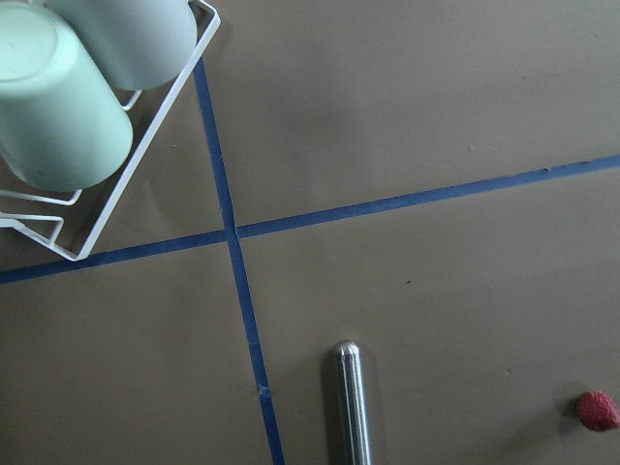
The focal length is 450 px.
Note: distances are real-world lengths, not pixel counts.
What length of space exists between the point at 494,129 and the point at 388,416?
25.4cm

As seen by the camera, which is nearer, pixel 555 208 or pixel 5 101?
pixel 5 101

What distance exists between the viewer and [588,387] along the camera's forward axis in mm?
380

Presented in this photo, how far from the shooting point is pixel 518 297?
37.6cm

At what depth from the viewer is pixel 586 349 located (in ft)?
1.243

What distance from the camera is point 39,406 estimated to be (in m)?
0.373

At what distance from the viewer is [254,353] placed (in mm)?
375

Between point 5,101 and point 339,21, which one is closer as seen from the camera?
point 5,101

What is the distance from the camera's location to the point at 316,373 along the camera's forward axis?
376 mm

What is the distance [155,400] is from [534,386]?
0.318 meters

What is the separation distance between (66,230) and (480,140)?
0.346 meters

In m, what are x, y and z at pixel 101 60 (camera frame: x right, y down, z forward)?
(-0.116, -0.097, 0.250)

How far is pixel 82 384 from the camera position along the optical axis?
1.223 ft

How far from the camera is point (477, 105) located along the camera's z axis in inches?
14.55

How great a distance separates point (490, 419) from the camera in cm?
38.0

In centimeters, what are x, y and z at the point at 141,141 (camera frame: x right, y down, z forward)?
(-13.4, -7.4, 36.0)

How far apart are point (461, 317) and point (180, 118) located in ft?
0.930

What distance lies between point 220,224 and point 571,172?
293mm

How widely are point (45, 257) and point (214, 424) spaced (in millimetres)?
196

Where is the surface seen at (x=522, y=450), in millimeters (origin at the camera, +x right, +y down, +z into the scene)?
(180, 183, 381)

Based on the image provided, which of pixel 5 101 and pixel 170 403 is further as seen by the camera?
pixel 170 403
